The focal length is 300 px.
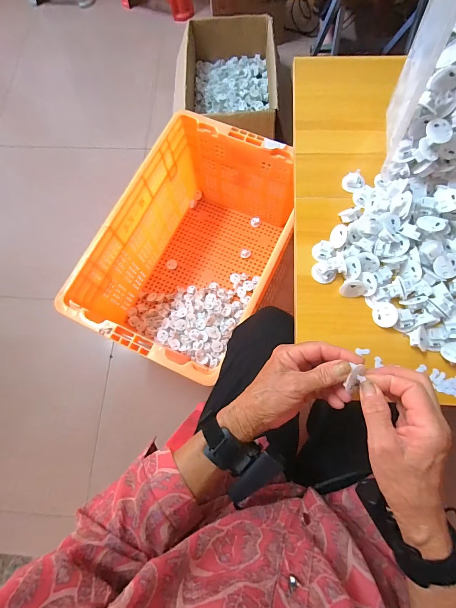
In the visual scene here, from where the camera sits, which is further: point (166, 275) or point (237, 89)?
point (237, 89)

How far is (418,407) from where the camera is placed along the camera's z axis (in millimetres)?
272

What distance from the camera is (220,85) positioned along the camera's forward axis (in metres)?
1.12

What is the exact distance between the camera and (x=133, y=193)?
2.345 feet

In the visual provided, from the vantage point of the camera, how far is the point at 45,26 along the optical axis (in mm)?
1359

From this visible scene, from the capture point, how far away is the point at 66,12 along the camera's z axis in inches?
53.18

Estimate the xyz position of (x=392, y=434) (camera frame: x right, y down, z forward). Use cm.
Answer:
(14.7, 11.7, 26.8)

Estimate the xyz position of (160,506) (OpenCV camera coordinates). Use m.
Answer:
(-0.069, 0.206, 0.306)

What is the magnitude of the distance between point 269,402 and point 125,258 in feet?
2.07

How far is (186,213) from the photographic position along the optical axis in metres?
1.02

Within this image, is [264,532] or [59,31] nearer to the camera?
[264,532]

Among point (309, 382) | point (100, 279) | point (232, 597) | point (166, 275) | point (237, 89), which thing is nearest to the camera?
point (232, 597)

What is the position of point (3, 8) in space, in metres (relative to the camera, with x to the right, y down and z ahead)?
(-0.990, -1.304, 1.327)

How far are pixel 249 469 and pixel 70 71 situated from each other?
1.85 metres

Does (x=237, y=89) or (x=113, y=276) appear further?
(x=237, y=89)

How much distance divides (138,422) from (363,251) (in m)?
0.76

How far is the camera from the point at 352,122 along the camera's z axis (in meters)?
0.51

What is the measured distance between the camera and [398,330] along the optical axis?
0.40m

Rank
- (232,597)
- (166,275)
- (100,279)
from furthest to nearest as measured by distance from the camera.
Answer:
1. (166,275)
2. (100,279)
3. (232,597)

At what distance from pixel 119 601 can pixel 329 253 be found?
0.41 meters

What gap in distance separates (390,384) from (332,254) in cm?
20.1

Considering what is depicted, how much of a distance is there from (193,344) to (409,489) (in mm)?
649

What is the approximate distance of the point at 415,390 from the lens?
280 mm
